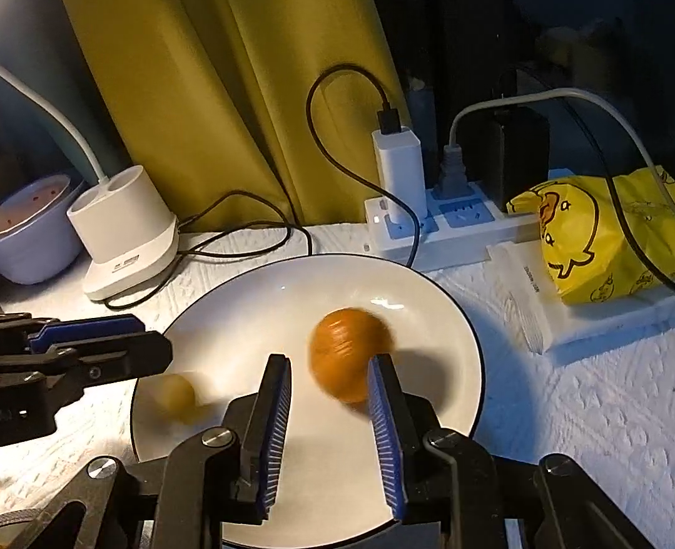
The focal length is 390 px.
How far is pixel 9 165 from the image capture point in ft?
1.142

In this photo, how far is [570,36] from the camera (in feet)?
0.954

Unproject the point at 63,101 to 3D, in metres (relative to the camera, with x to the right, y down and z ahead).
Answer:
(-0.243, -0.153, 0.253)

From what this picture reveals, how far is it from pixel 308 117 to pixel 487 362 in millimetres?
203

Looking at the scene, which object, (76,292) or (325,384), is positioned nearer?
(325,384)

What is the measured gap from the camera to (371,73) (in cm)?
23.2

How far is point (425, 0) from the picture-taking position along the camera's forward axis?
0.254 metres

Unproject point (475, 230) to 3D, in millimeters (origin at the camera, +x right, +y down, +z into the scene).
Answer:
(93, -29, 247)

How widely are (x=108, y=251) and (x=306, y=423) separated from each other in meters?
0.260

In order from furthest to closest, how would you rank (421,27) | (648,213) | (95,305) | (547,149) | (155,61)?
1. (95,305)
2. (421,27)
3. (155,61)
4. (547,149)
5. (648,213)

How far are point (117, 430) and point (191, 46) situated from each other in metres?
0.258

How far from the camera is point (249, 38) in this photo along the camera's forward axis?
230 millimetres

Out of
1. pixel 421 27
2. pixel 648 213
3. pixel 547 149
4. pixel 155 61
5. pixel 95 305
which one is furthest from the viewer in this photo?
pixel 95 305

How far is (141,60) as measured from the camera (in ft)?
0.783

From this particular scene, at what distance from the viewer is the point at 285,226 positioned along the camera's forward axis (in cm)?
34.2

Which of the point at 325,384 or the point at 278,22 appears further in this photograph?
the point at 278,22

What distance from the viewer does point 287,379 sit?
115 millimetres

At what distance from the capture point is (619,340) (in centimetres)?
17.8

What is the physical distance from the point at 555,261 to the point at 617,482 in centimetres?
12.3

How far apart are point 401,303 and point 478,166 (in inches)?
5.04

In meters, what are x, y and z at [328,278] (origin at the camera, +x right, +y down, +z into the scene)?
(-0.006, 0.003, 0.239)

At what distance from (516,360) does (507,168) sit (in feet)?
0.404

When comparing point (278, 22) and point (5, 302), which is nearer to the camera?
point (278, 22)
